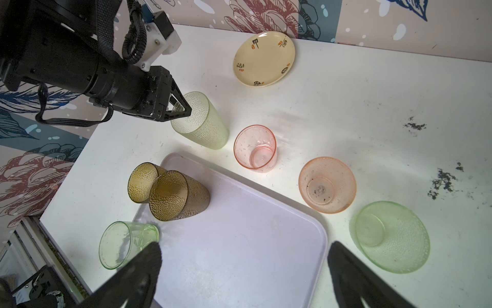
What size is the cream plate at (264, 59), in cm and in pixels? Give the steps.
Actual size ≈ 15.1 cm
Opposite edges: (233, 69), (294, 49)
Apparent size = √((294 − 233)² + (69 − 49)²) = 64 px
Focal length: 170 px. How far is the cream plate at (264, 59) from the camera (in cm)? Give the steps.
Depth = focal length × actual size / apparent size = 170 × 15.1 / 64 = 40.1 cm
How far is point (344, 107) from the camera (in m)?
0.340
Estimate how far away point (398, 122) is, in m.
0.305
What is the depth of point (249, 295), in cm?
29.4
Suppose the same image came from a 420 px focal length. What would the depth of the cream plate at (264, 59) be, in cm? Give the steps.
Depth = focal length × actual size / apparent size = 420 × 15.1 / 64 = 99.1 cm
